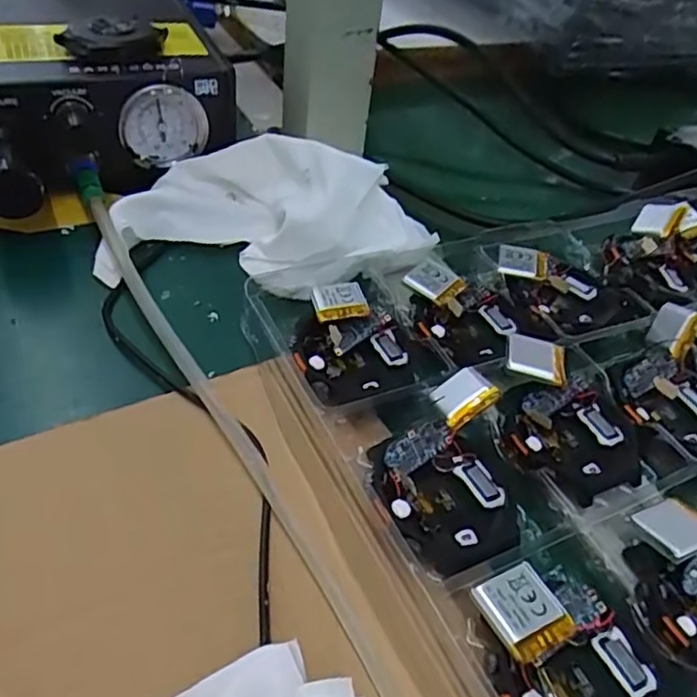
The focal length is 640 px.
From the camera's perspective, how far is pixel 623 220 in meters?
0.359

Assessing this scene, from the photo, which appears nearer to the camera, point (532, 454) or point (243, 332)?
point (532, 454)

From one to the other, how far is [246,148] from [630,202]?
21.7 cm

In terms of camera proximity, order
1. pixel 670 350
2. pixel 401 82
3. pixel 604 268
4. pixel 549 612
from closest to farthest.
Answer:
1. pixel 549 612
2. pixel 670 350
3. pixel 604 268
4. pixel 401 82

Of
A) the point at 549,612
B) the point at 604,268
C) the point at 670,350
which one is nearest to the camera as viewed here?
the point at 549,612

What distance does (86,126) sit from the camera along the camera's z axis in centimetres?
30.5

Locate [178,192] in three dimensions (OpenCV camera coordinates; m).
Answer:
(-0.085, -0.078, 0.319)

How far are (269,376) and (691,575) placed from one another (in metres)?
0.165

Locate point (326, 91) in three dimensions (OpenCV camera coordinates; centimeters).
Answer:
(-1.3, -14.4, 35.9)

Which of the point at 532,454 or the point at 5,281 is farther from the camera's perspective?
the point at 5,281

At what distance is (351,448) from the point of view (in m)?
0.234

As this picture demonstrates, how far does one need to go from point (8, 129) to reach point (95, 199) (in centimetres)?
5.0

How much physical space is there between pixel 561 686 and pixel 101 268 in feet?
0.800

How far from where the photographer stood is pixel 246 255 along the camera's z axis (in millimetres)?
315

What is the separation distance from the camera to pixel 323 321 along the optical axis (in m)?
0.259

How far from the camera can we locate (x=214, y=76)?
33.3cm

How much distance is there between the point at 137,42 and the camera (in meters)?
0.329

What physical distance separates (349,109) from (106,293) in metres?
0.179

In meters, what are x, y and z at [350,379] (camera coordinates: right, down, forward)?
(0.001, 0.012, 0.252)

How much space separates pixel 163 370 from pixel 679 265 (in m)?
0.276

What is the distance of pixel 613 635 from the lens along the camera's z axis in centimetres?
18.8

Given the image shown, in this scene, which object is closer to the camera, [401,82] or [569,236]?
[569,236]

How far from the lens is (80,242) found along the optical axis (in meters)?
0.312
